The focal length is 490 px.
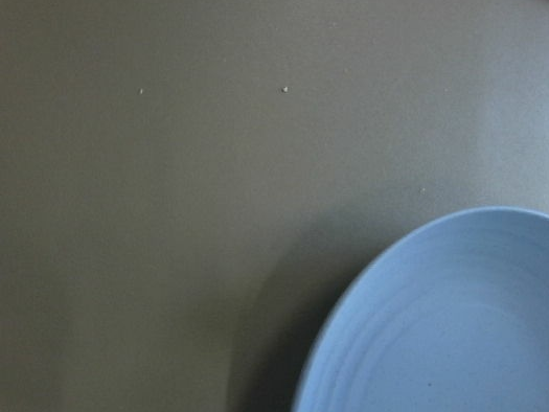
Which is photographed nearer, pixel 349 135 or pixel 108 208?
pixel 108 208

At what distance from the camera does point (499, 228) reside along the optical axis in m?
0.237

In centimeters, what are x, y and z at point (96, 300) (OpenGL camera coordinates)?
(-6.9, -3.7, -18.5)

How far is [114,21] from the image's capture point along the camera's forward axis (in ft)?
0.663

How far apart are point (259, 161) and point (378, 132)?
0.216 feet

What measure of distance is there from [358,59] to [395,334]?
0.135 metres

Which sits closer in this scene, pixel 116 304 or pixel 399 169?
pixel 116 304

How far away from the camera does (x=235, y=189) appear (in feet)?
0.698

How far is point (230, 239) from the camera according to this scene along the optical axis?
8.22 inches

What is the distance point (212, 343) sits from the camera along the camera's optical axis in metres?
0.200

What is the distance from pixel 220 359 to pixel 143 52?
0.133 meters

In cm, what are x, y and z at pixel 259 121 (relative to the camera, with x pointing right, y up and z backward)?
(-0.7, 3.8, -22.1)

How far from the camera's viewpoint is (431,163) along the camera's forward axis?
0.837 ft

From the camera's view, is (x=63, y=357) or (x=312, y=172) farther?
(x=312, y=172)

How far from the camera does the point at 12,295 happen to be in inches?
6.86

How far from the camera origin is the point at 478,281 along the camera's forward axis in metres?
0.247

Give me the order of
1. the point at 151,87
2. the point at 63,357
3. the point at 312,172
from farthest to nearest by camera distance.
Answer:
the point at 312,172, the point at 151,87, the point at 63,357

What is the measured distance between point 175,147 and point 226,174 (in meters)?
0.025

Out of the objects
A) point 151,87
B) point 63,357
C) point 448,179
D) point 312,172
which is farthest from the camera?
point 448,179

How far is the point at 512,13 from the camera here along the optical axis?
0.292m

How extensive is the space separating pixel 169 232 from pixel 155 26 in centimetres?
8.9

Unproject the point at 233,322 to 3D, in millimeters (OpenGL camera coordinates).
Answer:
(-17, -49, -205)

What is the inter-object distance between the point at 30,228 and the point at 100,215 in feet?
0.085
